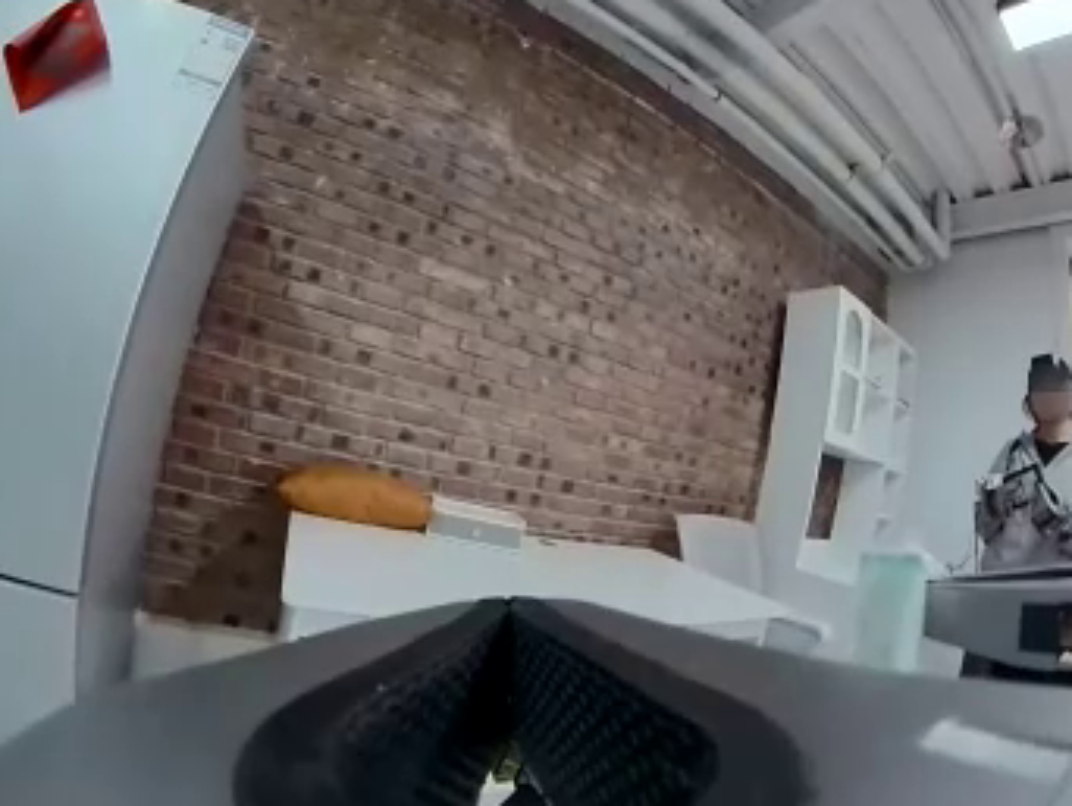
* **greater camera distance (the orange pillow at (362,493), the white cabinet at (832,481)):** white cabinet
